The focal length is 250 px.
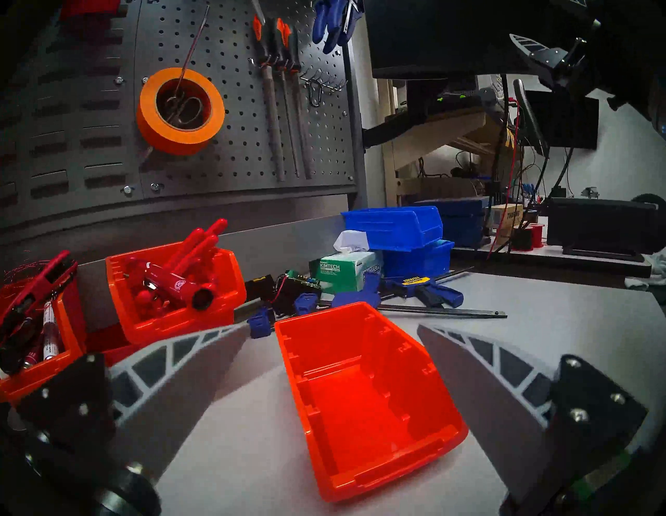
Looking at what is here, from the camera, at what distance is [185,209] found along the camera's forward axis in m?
0.354

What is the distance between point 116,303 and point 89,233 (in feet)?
0.640

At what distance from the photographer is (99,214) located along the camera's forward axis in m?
0.273

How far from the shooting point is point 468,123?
0.662 m

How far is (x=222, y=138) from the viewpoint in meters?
0.379

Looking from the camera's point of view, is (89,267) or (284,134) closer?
(89,267)

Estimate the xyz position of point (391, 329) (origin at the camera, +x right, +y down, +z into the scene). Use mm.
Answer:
(54, 64, 225)

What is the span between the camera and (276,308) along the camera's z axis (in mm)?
429

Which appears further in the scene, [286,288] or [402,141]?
[402,141]

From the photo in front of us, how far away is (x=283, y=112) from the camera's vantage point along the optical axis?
451mm

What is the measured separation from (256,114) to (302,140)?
103 millimetres

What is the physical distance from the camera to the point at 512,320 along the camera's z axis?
1.116ft

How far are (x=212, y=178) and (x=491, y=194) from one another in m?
0.973

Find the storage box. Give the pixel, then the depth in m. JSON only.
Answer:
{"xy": [363, 404], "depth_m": 0.231}

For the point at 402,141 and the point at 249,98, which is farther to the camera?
the point at 402,141

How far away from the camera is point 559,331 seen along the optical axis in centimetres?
28.9

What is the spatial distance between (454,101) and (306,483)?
0.809 m

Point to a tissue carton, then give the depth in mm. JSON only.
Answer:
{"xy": [346, 270], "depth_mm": 482}

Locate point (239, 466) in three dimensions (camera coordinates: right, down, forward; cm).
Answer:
(-7.3, 16.3, 17.4)
